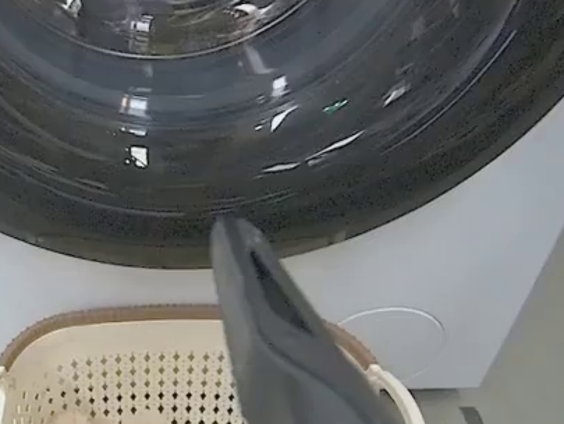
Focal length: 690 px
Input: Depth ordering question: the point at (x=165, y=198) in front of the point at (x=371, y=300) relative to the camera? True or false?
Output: true
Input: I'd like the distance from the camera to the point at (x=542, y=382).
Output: 778 mm
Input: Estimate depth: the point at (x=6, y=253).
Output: 507 mm
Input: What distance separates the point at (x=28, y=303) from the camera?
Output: 548 mm
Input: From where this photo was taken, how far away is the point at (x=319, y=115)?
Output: 459 mm
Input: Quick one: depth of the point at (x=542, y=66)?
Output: 434 mm
